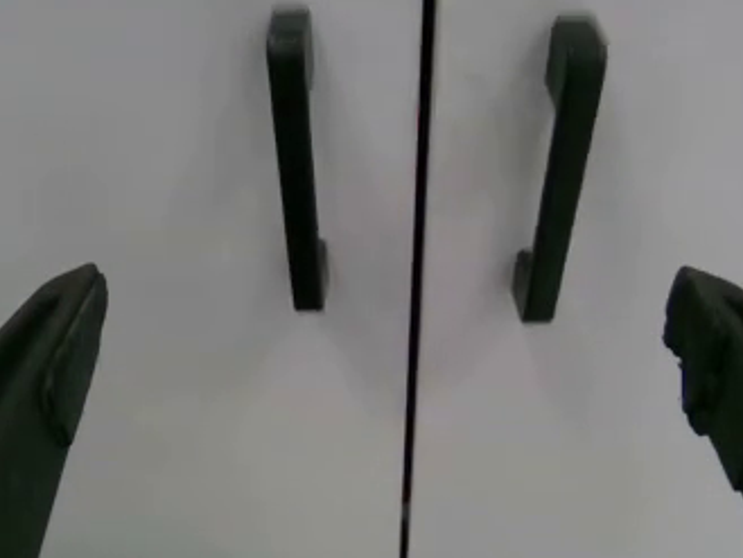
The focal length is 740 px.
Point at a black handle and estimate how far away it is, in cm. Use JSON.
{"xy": [577, 39], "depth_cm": 19.9}
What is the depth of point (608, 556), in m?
0.37
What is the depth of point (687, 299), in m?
0.12
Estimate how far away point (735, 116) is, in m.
0.22
